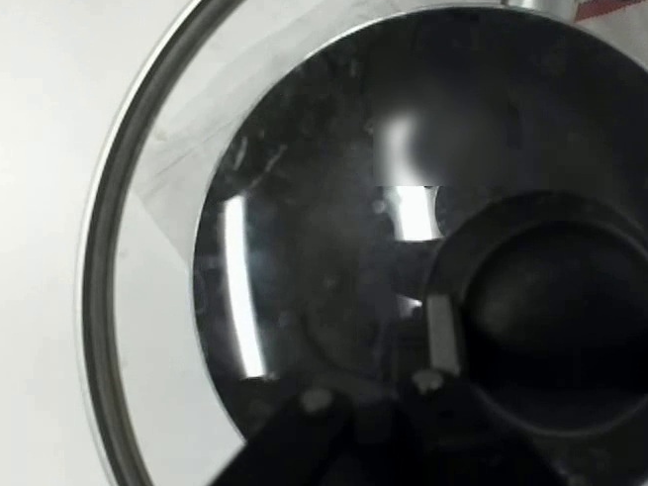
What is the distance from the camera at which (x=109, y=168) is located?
220 millimetres

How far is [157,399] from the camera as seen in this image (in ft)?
1.521

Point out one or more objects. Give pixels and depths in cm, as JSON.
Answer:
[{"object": "pot", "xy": [343, 113], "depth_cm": 21.7}]

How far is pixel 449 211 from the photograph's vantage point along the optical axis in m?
0.212

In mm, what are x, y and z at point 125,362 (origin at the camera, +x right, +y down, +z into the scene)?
(-120, 74, 465)

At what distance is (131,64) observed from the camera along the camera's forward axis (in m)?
0.450

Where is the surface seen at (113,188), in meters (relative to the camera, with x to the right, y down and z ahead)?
(-0.060, -0.016, 0.221)

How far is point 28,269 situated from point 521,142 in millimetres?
354

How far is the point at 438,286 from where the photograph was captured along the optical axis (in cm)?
16.5

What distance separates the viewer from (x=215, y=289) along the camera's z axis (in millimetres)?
224

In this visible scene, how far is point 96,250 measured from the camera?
22.1cm

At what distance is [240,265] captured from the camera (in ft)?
0.730

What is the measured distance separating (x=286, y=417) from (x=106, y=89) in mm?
377

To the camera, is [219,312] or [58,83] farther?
[58,83]

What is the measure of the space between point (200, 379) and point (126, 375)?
46mm

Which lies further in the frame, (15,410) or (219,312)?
(15,410)

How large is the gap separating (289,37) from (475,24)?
0.232 metres

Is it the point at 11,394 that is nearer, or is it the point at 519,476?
the point at 519,476
